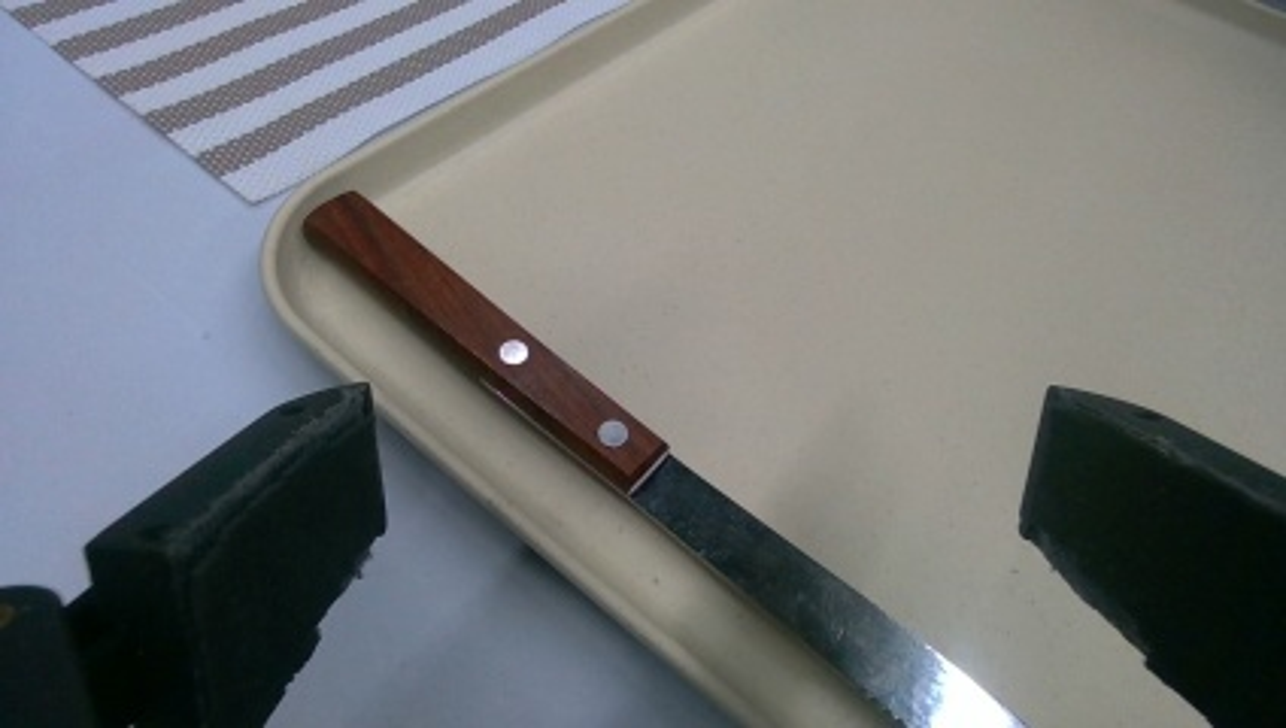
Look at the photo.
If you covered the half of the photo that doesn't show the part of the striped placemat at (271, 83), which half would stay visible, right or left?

Left.

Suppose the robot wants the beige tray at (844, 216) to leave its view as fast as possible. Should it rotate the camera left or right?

Left.

